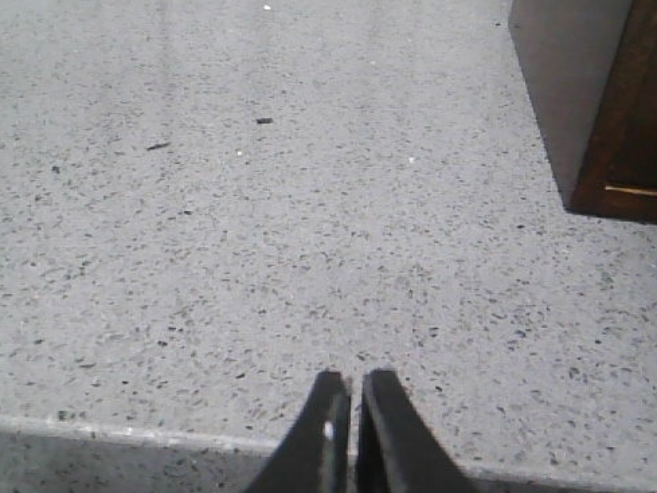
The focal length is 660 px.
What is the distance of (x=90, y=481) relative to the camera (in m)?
0.181

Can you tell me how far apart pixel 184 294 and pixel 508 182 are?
0.488 ft

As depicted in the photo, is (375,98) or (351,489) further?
(375,98)

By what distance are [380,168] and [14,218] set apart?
0.144m

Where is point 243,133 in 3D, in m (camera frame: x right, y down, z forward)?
(-0.039, -0.052, 0.308)

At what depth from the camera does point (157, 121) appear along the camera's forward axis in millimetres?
312

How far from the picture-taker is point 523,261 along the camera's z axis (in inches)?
9.39

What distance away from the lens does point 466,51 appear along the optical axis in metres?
0.418

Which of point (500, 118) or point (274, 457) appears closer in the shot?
point (274, 457)

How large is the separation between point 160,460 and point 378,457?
98mm

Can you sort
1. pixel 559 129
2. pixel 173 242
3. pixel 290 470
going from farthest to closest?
pixel 559 129, pixel 173 242, pixel 290 470

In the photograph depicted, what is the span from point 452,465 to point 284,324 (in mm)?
127

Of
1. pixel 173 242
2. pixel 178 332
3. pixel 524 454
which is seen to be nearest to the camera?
pixel 524 454

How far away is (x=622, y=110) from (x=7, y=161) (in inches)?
9.44

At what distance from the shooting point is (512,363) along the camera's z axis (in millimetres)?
198

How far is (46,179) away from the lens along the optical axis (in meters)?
0.266

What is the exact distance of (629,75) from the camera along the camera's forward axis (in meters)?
0.228

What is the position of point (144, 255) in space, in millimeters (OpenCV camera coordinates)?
(-63, 3, 230)

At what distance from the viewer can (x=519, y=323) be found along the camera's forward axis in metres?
0.212

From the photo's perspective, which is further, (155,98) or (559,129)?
(155,98)

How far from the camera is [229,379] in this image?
188mm

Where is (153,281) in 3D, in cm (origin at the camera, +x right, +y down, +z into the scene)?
(-5.7, 1.1, 22.0)

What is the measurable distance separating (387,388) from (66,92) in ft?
0.927
